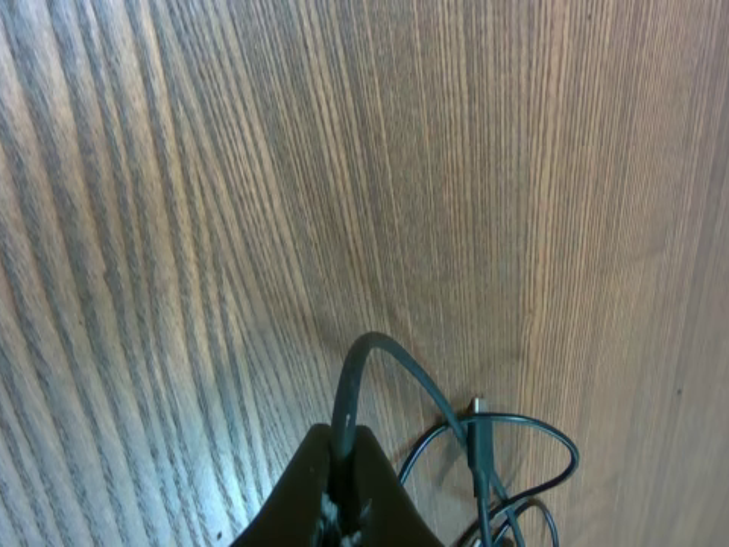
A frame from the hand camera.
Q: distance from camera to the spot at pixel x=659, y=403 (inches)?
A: 12.8 inches
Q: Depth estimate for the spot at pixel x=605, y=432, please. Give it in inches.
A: 11.8 inches
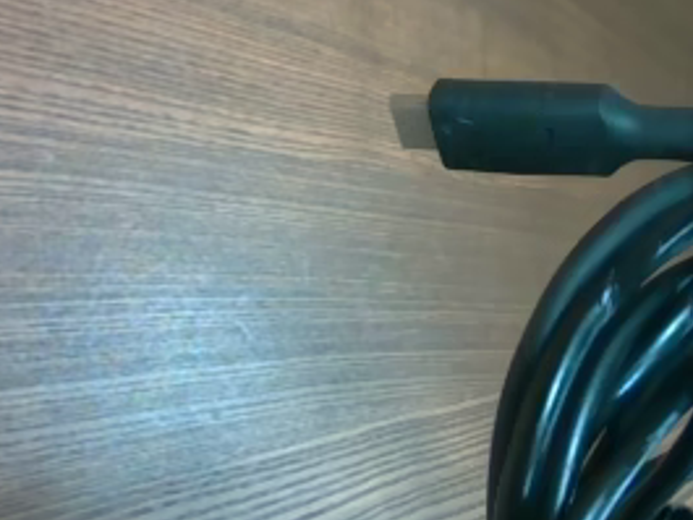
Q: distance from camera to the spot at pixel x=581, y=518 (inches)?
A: 3.4 inches
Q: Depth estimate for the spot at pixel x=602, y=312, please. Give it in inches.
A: 3.8 inches
